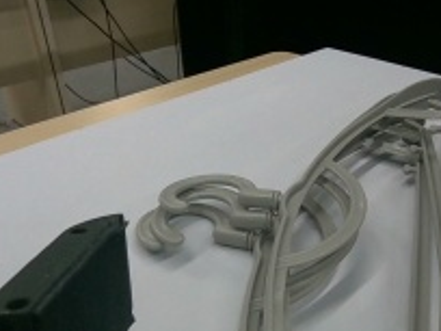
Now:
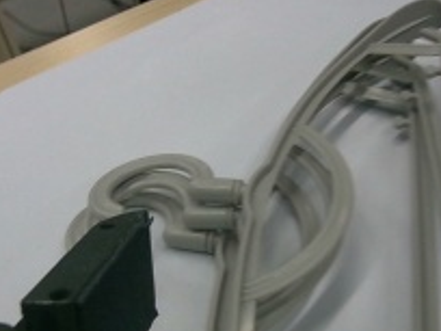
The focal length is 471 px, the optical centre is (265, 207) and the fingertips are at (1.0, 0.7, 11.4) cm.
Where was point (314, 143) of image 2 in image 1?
[338, 174]
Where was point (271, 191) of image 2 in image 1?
[300, 210]
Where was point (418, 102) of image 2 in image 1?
[423, 154]
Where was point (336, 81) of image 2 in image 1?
[358, 132]
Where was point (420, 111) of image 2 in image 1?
[424, 160]
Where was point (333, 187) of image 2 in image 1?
[351, 204]
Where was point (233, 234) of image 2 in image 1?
[270, 234]
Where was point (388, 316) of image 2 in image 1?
[389, 303]
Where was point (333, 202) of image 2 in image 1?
[350, 213]
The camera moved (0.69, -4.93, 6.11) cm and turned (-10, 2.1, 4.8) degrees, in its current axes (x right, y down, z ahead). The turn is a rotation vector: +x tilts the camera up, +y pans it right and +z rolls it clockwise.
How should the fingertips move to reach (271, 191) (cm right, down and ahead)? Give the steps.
Match in image 1: (300, 210)
Lens distortion: small
Corrected for the turn = (300, 210) rotated by (10, -2.1, -4.8) degrees = (280, 125)
Shift in y = 125 - 191 = -66 px
Pixels from centre = 125 - 207 = -82 px
Depth = (focal length * move down - pixels from centre * move ahead) / shift = (471 * (-4.93) - (-82) * 6.11) / (-66) = (-2322.03 - (-501.02)) / (-66) = -1821.01 / (-66) = 27.6 cm
Right of the camera = (x - centre x) * depth / focal length = (271 - 265) * 27.6 / 471 = 0.4 cm
Down from the camera = (y - centre y) * depth / focal length = (191 - 207) * 27.6 / 471 = -0.9 cm
From the fingertips = (right, down, depth) - fingertips = (0.4, -0.9, 27.6) - (1.0, 0.7, 11.4) = (-0.6, -1.6, 16.2) cm
Between the fingers? no
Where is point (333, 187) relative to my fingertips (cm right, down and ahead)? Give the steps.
Match in image 1: (351, 204)
Lens distortion: small
Corrected for the turn = (351, 204) rotated by (10, -2.1, -4.8) degrees = (331, 115)
Shift in y = 115 - 187 = -72 px
Pixels from centre = 115 - 207 = -92 px
Depth = (focal length * move down - pixels from centre * move ahead) / shift = (471 * (-4.93) - (-92) * 6.11) / (-72) = (-2322.03 - (-562.12)) / (-72) = -1759.91 / (-72) = 24.4 cm
Right of the camera = (x - centre x) * depth / focal length = (333 - 265) * 24.4 / 471 = 3.5 cm
Down from the camera = (y - centre y) * depth / focal length = (187 - 207) * 24.4 / 471 = -1.0 cm
From the fingertips = (right, down, depth) - fingertips = (3.5, -1.0, 24.4) - (1.0, 0.7, 11.4) = (2.5, -1.7, 13.0) cm
Between the fingers? no
